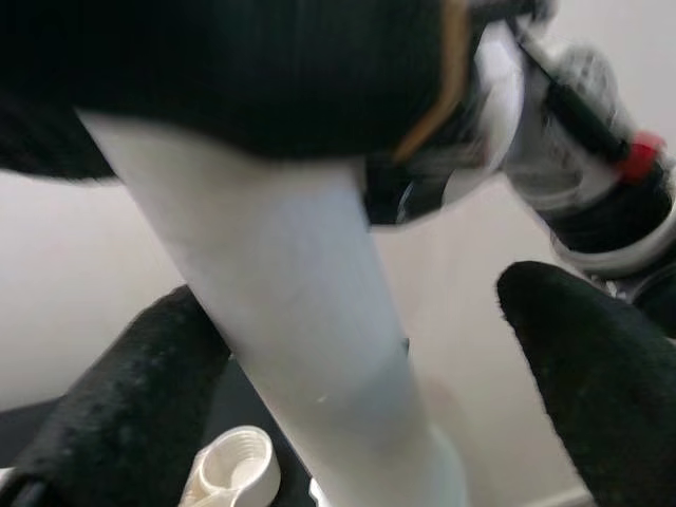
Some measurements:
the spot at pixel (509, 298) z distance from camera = 0.10 meters.
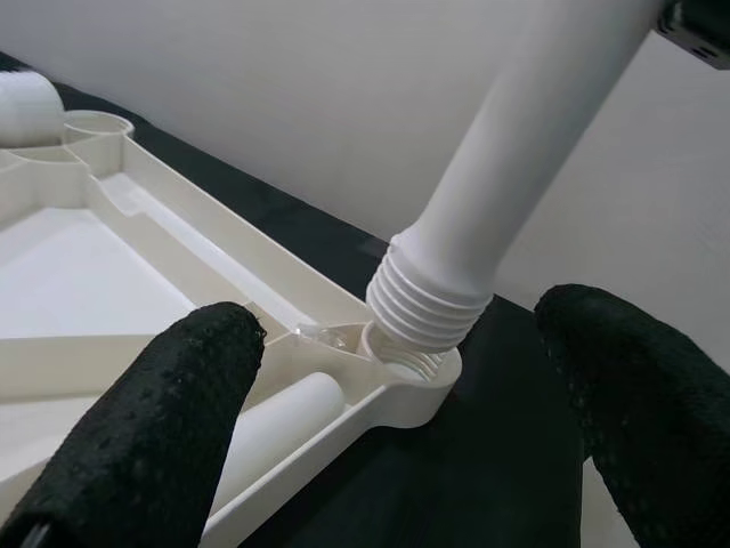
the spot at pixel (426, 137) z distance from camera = 0.42 meters.
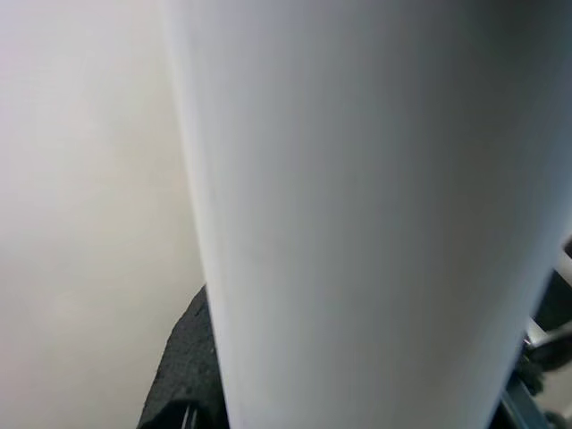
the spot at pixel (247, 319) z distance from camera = 0.07 meters.
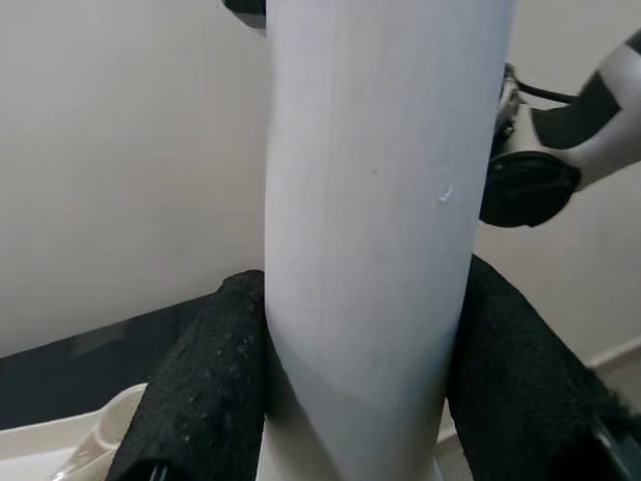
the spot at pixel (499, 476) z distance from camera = 0.06 meters.
